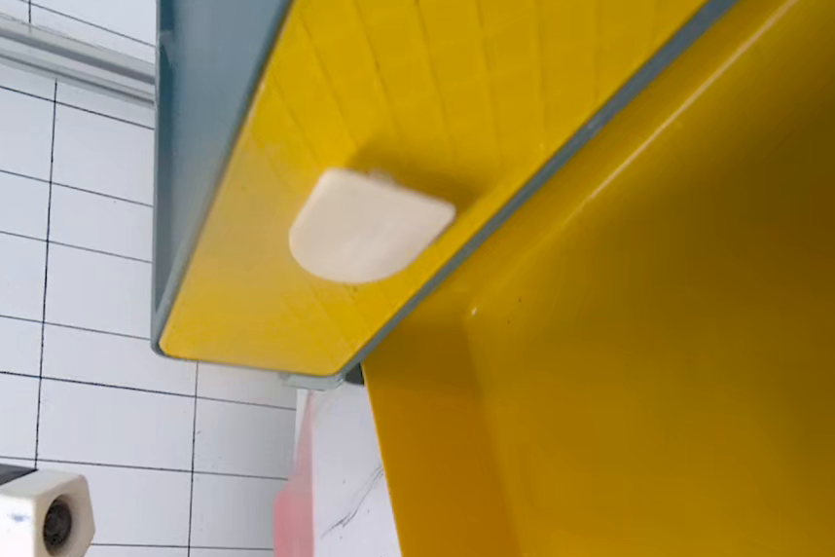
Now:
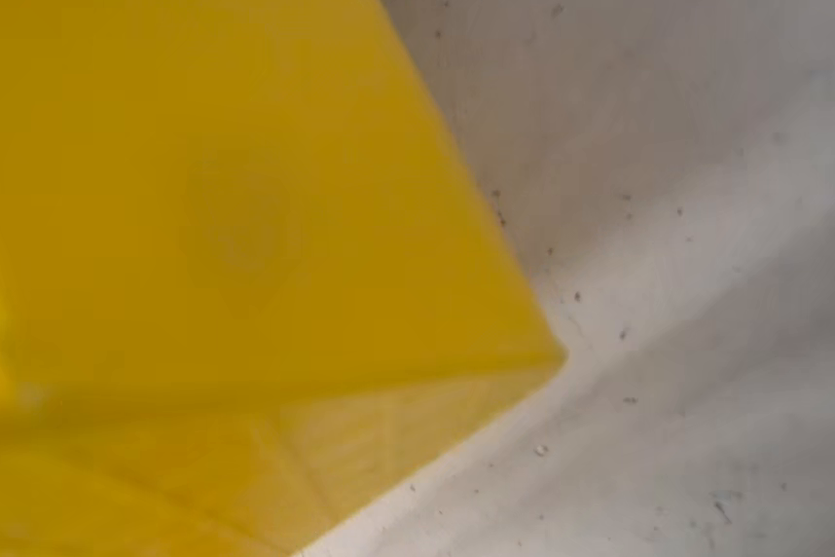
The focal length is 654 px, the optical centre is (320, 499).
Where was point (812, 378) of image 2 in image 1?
out of view
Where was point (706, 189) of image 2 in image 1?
out of view
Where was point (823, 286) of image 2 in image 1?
out of view
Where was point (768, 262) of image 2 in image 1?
out of view
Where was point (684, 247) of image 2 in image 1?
out of view
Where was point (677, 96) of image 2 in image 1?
out of view
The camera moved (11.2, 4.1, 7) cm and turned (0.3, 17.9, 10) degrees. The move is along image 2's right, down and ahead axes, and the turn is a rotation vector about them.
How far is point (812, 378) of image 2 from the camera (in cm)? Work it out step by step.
Same point in image 1: out of view, so can't triangulate
Depth ≈ 10.9 cm
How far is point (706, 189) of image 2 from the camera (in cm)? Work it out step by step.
Same point in image 1: out of view, so can't triangulate
Depth ≈ 11.9 cm
